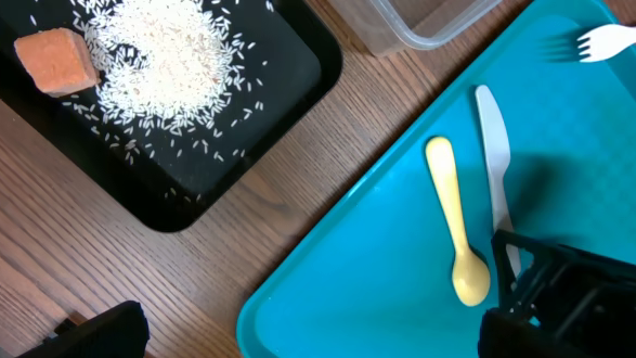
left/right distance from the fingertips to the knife Right: 152 mm.
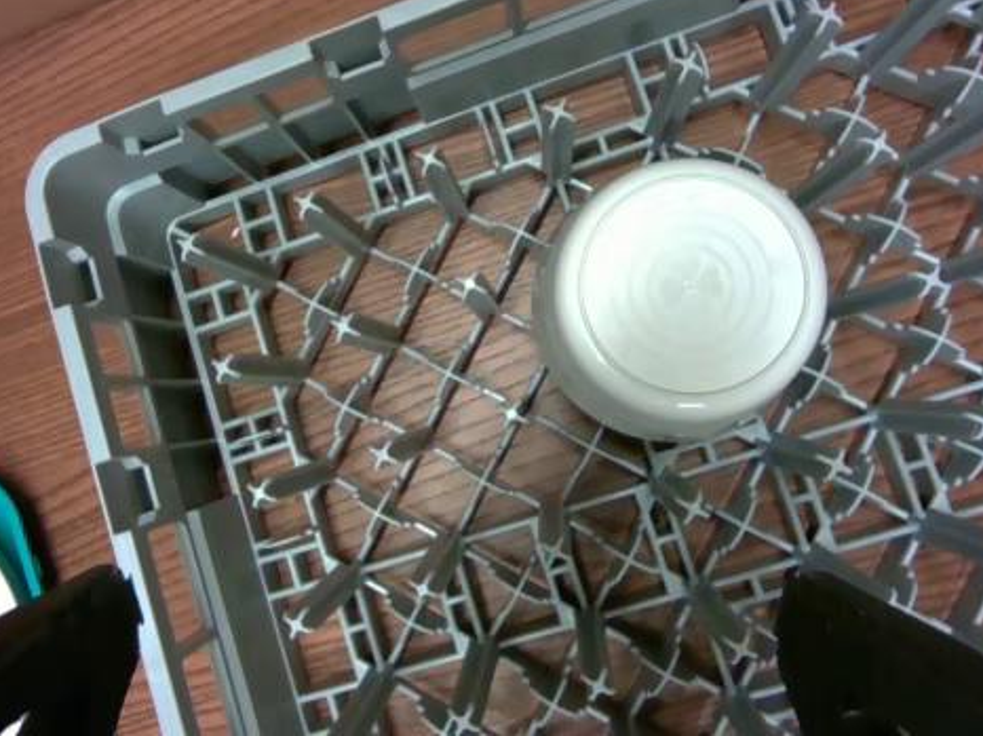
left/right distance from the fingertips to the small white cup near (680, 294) Right: 81 mm.
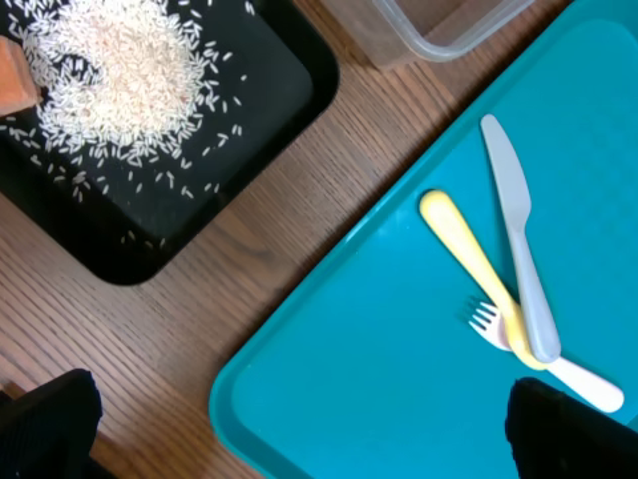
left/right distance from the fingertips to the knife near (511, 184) Right: 143 mm.
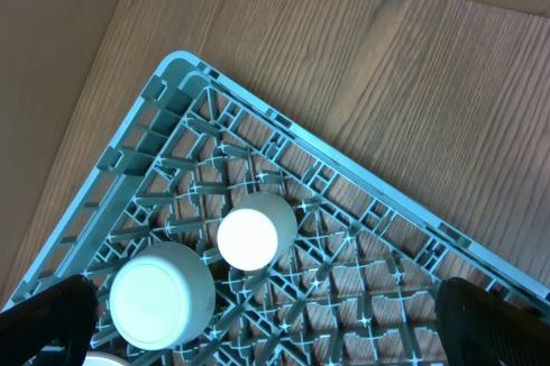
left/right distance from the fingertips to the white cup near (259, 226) Left: 6 mm.
